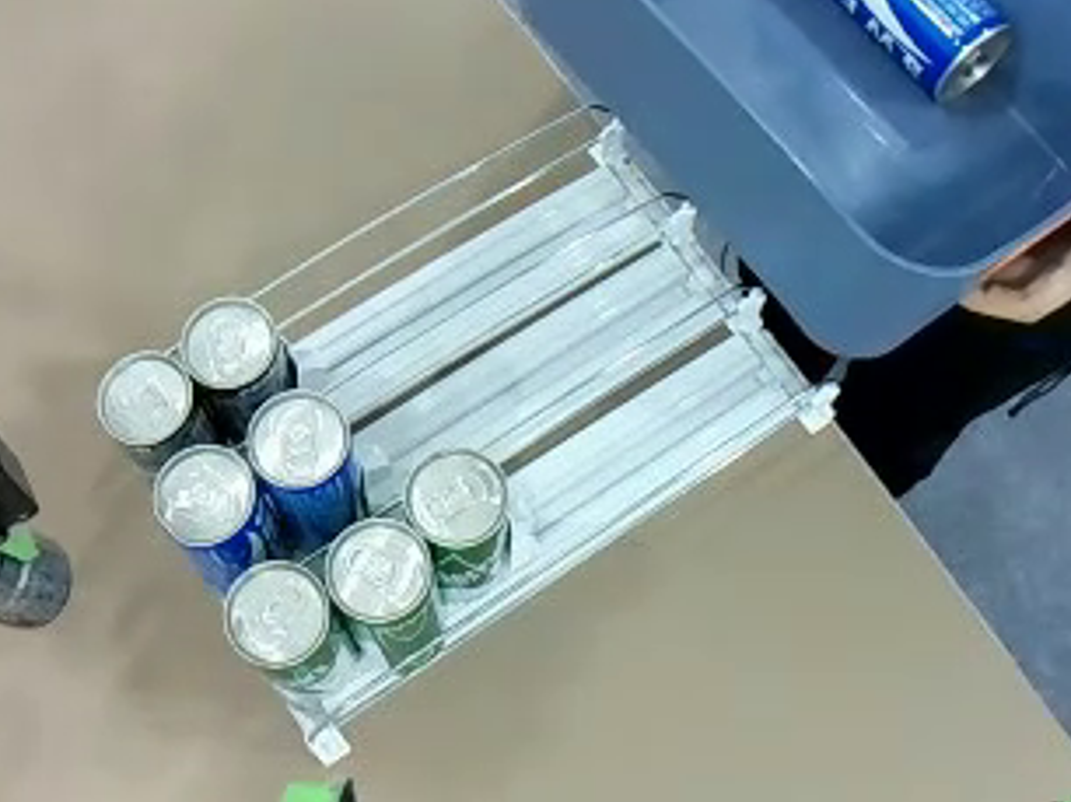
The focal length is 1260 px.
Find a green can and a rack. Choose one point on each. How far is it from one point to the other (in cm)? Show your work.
Green can: at (456, 492), depth ≈ 61.4 cm
Rack: at (533, 316), depth ≈ 79.3 cm
Offset in the image plane ≈ 11.0 cm
Depth offset = 79.3 − 61.4 = 17.9 cm
Straight-line distance = √(offset in the image plane² + depth offset²) = √(11.0² + 17.9²) = 21.0 cm
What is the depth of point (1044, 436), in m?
1.853
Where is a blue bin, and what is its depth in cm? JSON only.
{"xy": [939, 201], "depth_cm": 60.7}
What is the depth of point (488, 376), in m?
0.776
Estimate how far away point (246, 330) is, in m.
0.637
